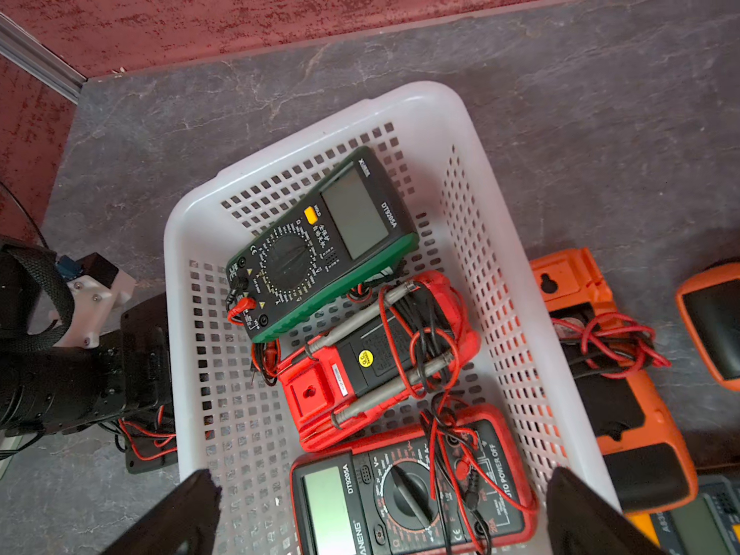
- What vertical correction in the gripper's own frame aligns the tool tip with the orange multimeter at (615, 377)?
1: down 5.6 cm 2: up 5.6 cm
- 1
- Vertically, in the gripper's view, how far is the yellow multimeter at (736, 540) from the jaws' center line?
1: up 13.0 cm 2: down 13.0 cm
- 2
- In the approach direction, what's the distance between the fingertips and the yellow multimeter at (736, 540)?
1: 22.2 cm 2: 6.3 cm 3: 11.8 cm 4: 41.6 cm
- 2
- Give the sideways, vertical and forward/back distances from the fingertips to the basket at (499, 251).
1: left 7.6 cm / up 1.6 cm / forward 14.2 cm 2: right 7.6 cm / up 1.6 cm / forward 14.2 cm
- 2
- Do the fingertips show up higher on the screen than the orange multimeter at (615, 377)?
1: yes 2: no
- 2
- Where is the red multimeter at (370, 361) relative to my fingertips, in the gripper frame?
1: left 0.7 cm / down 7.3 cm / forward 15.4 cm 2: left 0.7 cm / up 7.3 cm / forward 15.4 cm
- 1
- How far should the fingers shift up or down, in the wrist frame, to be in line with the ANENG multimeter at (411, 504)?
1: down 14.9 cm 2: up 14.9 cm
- 1
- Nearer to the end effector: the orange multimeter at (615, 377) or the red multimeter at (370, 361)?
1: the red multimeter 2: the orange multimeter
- 1
